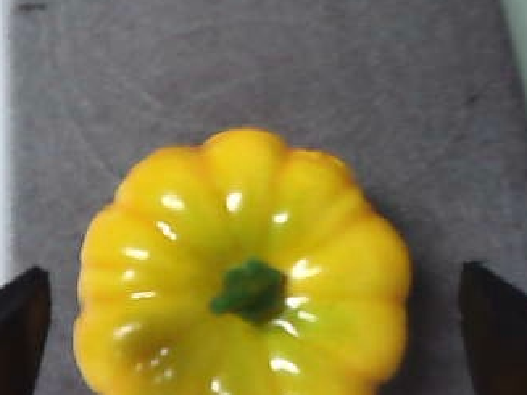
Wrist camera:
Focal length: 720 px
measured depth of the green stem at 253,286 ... 15 cm
